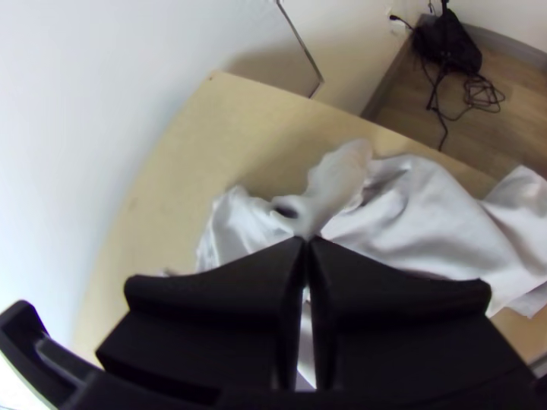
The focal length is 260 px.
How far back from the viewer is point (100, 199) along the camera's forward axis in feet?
1.577

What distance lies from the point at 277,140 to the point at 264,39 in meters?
0.406

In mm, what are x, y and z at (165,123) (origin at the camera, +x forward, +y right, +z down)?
(511, -239, -168)

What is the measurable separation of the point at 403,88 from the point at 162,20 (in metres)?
1.195

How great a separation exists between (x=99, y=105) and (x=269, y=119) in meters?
0.338

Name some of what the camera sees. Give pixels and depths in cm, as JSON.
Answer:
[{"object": "black bag", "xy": [449, 46], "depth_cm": 87.0}, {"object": "t-shirt", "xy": [429, 220], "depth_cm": 18.3}]

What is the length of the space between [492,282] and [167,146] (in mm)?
509

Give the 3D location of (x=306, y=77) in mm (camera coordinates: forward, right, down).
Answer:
(738, 96, -397)

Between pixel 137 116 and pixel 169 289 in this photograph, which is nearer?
pixel 169 289

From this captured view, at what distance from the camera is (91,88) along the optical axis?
360 mm

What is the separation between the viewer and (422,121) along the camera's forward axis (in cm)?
104.6

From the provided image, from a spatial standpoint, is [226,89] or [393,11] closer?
[226,89]

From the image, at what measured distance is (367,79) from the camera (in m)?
0.985

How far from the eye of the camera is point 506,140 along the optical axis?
2.662 ft

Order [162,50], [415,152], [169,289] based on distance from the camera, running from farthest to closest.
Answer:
[162,50] > [415,152] > [169,289]

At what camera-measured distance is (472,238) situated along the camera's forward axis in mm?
154

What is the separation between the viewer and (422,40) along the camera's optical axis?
102.2cm

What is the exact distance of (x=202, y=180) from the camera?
377 millimetres
